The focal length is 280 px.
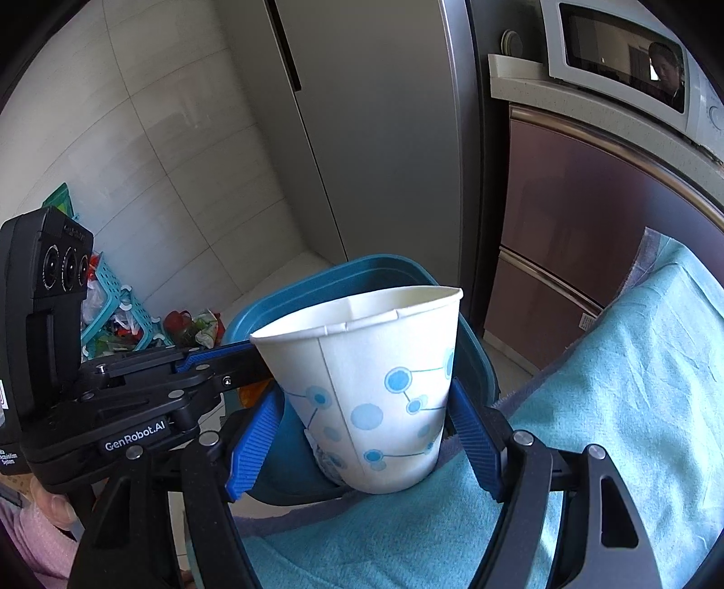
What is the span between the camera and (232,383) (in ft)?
0.392

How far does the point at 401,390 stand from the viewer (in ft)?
0.277

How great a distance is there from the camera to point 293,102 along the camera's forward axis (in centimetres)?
61.2

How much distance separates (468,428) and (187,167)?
1217mm

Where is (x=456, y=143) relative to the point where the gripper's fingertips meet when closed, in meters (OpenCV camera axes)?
(0.150, -0.315, 0.245)

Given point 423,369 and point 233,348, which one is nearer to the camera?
point 423,369

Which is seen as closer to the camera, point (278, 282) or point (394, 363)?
point (394, 363)

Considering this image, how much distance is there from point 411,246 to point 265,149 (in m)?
0.819

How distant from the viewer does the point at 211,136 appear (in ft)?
2.675

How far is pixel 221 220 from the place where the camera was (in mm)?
1060

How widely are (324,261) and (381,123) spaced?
2.940 feet

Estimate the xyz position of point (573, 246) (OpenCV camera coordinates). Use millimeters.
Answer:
(386, -125, 397)

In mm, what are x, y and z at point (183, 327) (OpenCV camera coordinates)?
(-833, 61, 1086)

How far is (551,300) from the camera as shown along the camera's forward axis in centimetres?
51.1

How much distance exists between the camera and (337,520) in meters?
0.091

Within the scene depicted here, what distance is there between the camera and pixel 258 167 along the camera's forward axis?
102.3 cm

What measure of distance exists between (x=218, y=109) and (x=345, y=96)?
0.692 meters

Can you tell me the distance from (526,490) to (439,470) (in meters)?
0.053

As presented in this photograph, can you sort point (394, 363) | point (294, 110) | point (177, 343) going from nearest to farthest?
point (394, 363) → point (294, 110) → point (177, 343)

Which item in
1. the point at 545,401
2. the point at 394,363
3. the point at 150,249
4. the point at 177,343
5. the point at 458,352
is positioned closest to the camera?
the point at 394,363

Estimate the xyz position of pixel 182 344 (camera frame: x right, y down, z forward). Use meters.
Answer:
(-0.843, 0.141, 1.083)

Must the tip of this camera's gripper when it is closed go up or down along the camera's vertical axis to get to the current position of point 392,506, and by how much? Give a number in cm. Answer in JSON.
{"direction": "down", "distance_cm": 4.0}

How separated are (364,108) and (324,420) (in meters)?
0.592

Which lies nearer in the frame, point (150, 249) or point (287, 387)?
point (287, 387)

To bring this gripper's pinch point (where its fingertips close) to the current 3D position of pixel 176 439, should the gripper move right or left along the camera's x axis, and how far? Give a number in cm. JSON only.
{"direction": "left", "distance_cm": 6.9}

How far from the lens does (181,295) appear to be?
1110mm

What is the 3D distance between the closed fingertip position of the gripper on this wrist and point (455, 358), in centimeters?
10.9
